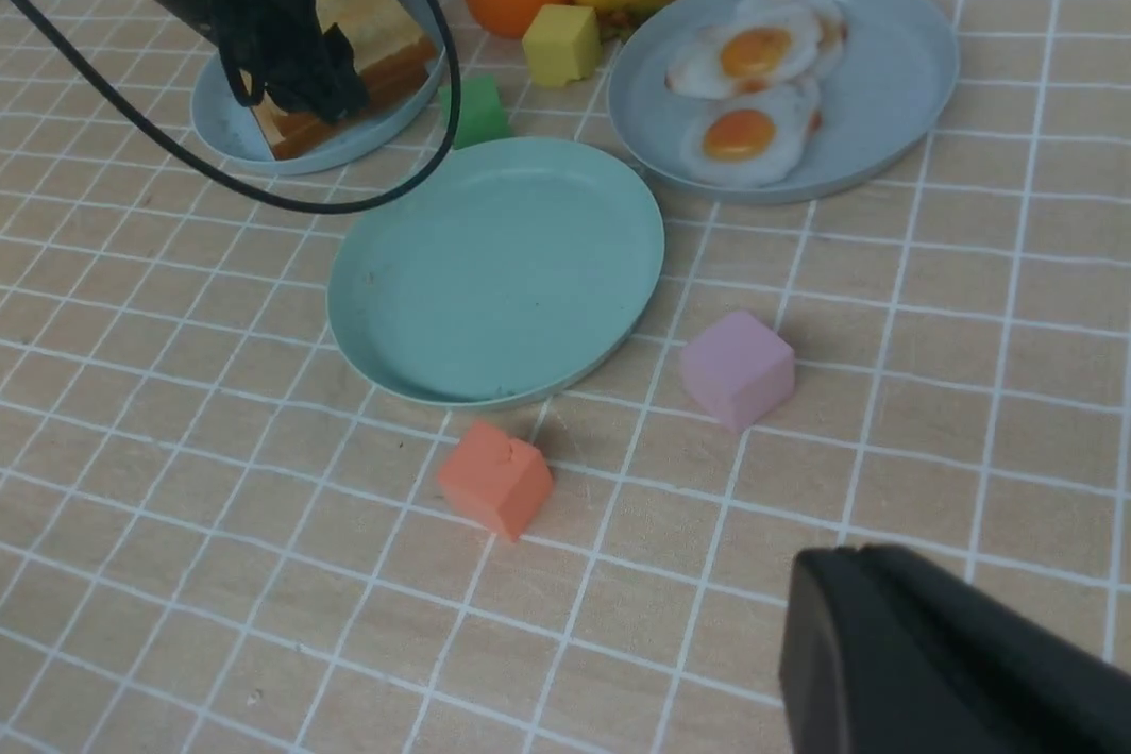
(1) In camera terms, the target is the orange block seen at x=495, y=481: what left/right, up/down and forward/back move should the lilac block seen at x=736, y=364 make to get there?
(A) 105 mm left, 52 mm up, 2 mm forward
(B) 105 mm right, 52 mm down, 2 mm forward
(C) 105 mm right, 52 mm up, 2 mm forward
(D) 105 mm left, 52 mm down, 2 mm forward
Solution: (D)
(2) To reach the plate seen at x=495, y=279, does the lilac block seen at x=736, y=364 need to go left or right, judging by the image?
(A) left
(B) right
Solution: (A)
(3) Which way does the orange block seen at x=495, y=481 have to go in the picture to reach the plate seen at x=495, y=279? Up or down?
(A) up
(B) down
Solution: (A)
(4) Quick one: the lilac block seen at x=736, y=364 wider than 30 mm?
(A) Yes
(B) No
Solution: (A)
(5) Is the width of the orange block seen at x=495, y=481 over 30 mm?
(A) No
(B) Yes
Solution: (B)
